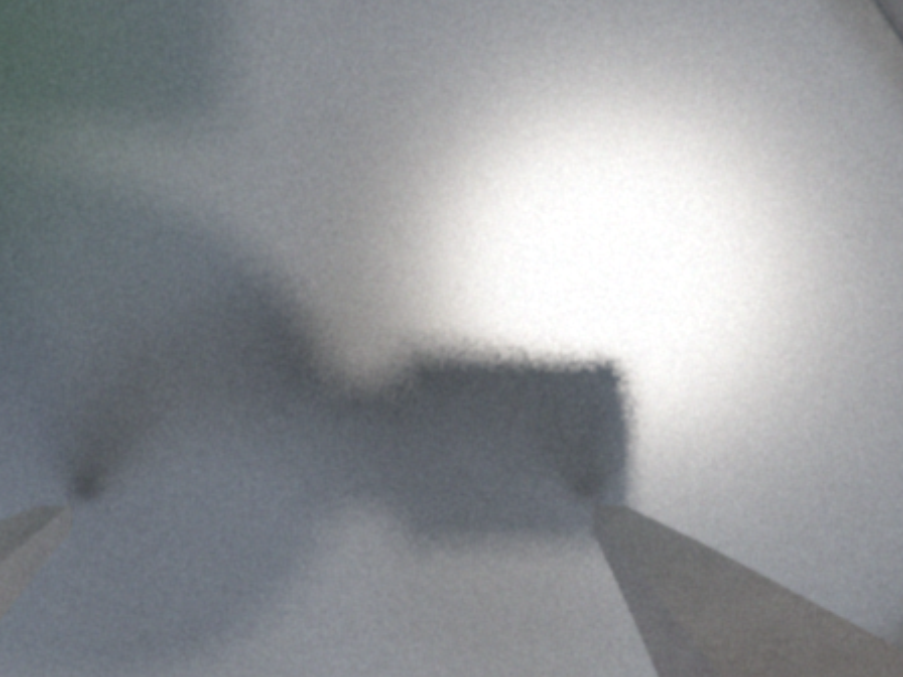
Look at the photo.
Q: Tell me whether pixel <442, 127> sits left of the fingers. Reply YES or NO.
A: NO
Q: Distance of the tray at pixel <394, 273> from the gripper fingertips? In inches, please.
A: approx 1.4 inches
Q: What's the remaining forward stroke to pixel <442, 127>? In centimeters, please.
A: About 0.5 centimeters.
